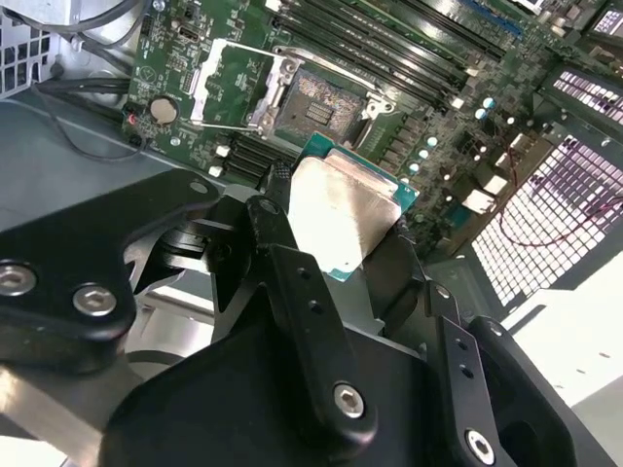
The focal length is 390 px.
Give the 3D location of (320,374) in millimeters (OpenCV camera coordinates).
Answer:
(2, 23, 63)

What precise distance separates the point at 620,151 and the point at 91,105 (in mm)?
386

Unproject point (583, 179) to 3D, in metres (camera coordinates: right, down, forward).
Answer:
(0.179, -0.034, 0.250)

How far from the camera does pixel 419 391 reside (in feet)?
0.258

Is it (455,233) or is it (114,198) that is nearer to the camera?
(114,198)

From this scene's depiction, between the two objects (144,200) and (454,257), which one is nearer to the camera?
(144,200)

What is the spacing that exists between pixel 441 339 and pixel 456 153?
0.878ft

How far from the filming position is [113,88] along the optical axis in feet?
1.013

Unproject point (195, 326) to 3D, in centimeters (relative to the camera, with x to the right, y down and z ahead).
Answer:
(-12.0, 9.9, 40.3)

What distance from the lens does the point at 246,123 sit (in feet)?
1.030

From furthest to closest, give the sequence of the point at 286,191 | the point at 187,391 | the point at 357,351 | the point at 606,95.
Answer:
the point at 606,95 > the point at 286,191 > the point at 357,351 > the point at 187,391

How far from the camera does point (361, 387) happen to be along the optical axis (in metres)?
0.065

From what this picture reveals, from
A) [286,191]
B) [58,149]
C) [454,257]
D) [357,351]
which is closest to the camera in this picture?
[357,351]

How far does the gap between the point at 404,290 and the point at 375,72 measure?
21.5 cm

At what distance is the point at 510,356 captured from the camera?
0.102 metres

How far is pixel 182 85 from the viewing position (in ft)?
0.976

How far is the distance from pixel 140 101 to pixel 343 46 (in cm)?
16.4

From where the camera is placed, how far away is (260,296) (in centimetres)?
8.7

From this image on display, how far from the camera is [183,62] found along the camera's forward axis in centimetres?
28.8

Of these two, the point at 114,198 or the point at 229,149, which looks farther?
the point at 229,149

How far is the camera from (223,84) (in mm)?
296

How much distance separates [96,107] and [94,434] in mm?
336

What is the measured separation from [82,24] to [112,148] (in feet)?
0.366
